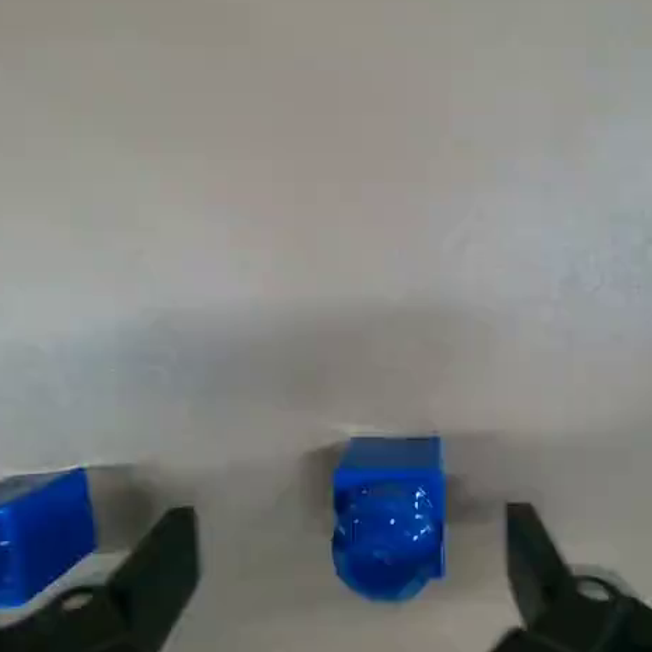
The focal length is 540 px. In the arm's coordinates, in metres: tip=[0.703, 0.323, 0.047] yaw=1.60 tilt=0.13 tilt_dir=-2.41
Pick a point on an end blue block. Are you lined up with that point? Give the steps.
End blue block: pixel (387, 529)
Spot straight below the gripper: (356, 509)
Error right in the picture: about 0.010 m
Error up in the picture: about 0.000 m
Picture right, in the arm's axes = (cos(yaw), sin(yaw)) = (cos(1.60), sin(1.60)) = (-0.029, 1.000)
Picture up, in the arm's axes = (-sin(yaw), cos(yaw)) = (-1.000, -0.029)
Move = error right * picture right + error up * picture up = 0.010 * (-0.029, 1.000) + 0.000 * (-1.000, -0.029) = (0.000, 0.010) m
Goal = tip + move = (0.703, 0.323) + (0.000, 0.010) = (0.703, 0.333) m
Distance to move = sqrt(0.000^2 + 0.010^2) = 0.010 m
Lined up (within 0.02 m)? 0.010 < 0.02, so yes
